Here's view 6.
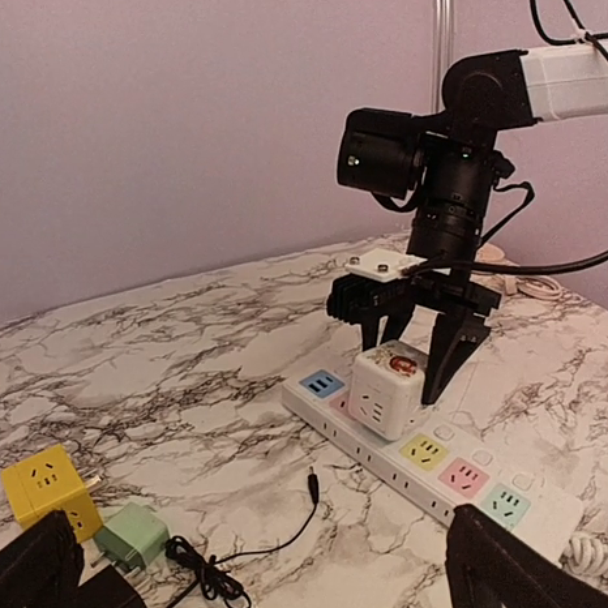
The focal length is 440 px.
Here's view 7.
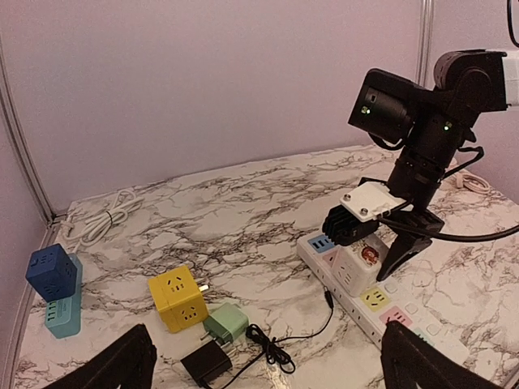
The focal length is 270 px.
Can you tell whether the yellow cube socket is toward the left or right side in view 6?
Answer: left
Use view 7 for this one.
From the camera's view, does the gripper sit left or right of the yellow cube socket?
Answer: right
